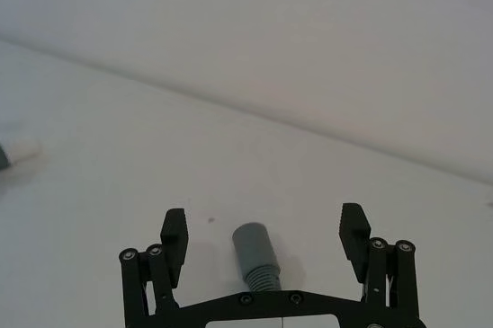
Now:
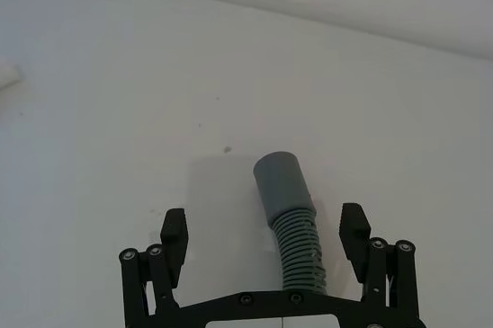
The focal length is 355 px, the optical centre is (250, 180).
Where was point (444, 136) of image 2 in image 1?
[381, 217]
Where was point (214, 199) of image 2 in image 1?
[199, 258]
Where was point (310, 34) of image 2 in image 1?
[280, 132]
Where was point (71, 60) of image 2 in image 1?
[85, 140]
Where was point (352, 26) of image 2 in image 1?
[312, 129]
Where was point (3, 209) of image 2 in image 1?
[19, 260]
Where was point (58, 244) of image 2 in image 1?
[66, 291]
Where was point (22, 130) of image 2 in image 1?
[40, 195]
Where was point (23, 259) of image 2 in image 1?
[34, 302]
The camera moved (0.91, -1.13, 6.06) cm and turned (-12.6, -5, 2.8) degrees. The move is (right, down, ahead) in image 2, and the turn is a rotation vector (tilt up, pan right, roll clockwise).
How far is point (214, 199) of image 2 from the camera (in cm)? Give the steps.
In image 1: (199, 258)
Lens distortion: small
Corrected for the turn = (199, 258) rotated by (12.6, 5, -2.8) degrees = (233, 180)
Parallax in x = 233 − 214 = 19 px
Pixels from centre = 233 − 250 = -17 px
Depth = (focal length × move right − pixels from centre × move ahead) ÷ parallax = (355 × 0.91 − (-17) × 6.06) ÷ 19 = (323.05 − (-103.02)) ÷ 19 = 426.07 ÷ 19 = 22.4 cm
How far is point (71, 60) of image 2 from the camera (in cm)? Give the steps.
In image 1: (85, 140)
Lens distortion: small
Corrected for the turn = (85, 140) rotated by (12.6, 5, -2.8) degrees = (111, 68)
Parallax in x = 111 − 71 = 40 px
Pixels from centre = 111 − 250 = -139 px
Depth = (focal length × move right − pixels from centre × move ahead) ÷ parallax = (355 × 0.91 − (-139) × 6.06) ÷ 40 = (323.05 − (-842.34)) ÷ 40 = 1165.39 ÷ 40 = 29.1 cm
